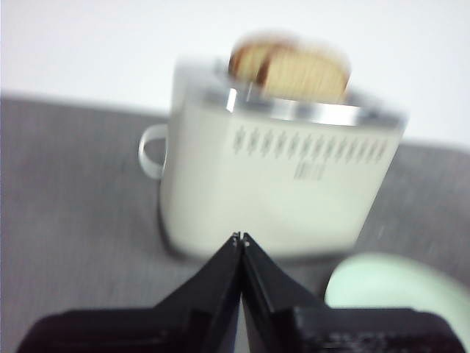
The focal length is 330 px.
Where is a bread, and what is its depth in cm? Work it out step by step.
Pixel: (294, 70)
Edges: (258, 70), (348, 78)
Apparent span = √((348 − 258)² + (78 − 70)²) = 90 px
Physical span ≈ 9.8 cm
Distance from the camera = focal length × physical span / apparent span = 330 × 9.8 / 90 = 35.9 cm
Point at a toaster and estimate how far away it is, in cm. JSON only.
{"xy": [279, 176], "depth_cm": 32.5}
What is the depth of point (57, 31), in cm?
65.9
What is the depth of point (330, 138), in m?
0.321
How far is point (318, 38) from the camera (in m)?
0.807
